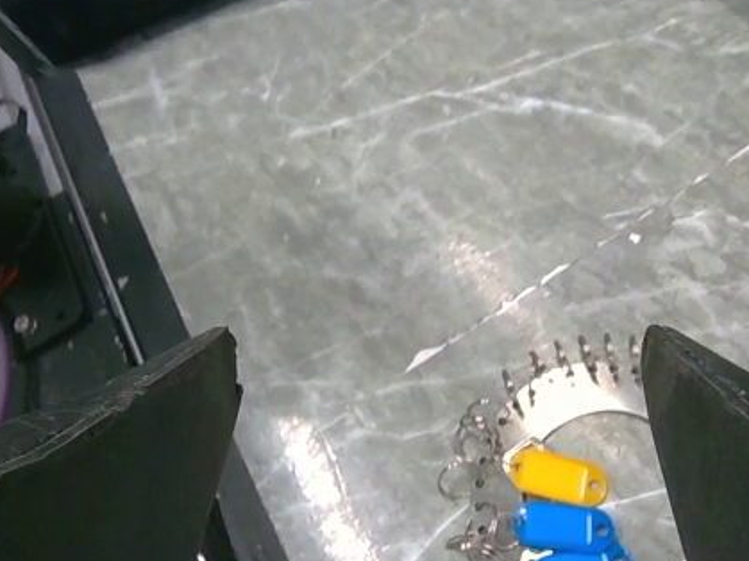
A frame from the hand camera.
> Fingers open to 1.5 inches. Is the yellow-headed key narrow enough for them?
yes
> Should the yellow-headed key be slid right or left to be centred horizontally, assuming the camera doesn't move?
left
